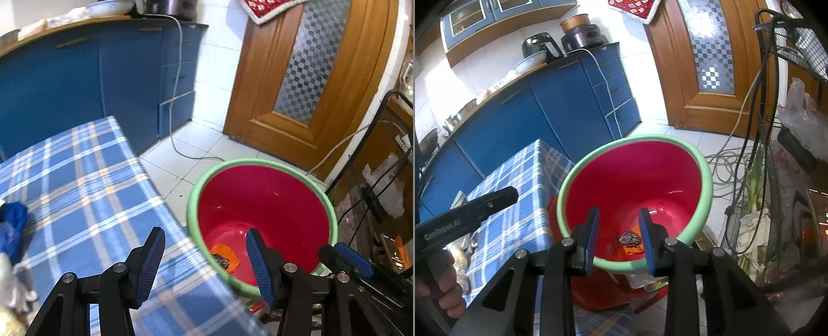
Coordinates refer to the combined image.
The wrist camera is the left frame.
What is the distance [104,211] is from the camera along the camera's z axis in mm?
200

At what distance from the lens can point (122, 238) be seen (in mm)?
179

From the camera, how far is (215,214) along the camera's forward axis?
42.6 cm

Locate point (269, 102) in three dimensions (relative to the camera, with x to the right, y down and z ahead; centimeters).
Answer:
(39.4, -41.8, 107.0)

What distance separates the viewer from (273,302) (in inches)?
2.29

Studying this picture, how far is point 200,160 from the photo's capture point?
1.17m

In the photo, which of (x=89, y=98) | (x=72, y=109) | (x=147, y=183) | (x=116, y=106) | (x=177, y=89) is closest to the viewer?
(x=147, y=183)

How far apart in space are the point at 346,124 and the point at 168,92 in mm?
1131

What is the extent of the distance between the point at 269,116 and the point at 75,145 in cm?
110.6

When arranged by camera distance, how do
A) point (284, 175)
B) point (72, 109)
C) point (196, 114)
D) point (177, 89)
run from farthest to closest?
point (196, 114)
point (177, 89)
point (72, 109)
point (284, 175)

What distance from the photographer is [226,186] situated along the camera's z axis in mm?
359

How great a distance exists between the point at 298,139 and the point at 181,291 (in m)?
1.20

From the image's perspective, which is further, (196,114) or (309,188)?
(196,114)

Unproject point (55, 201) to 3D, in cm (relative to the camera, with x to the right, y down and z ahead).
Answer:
(-21.4, 4.2, 19.3)

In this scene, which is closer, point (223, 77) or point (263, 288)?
point (263, 288)

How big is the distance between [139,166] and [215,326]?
0.754 ft

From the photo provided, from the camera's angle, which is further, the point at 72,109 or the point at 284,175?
the point at 72,109

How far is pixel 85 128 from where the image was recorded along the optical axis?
1.060 ft

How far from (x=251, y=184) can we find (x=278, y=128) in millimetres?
907

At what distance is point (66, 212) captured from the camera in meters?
0.19

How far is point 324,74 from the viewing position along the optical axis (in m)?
0.82

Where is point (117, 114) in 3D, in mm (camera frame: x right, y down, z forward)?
(-416, -257, 769)

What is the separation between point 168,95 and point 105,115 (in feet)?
1.54
